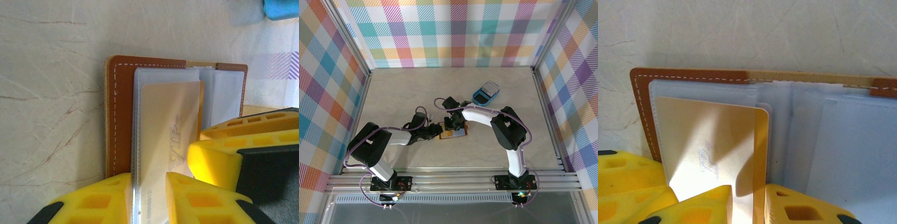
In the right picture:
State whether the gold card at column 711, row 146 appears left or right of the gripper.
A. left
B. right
A.
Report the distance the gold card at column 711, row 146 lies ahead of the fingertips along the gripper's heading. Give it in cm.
0.6 cm.
